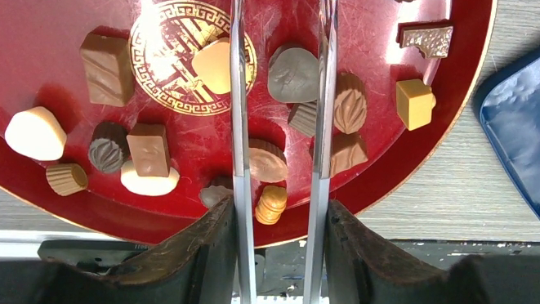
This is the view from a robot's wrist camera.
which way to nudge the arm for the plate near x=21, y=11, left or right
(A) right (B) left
(B)

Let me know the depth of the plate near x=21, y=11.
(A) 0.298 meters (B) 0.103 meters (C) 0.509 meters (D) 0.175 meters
(D)

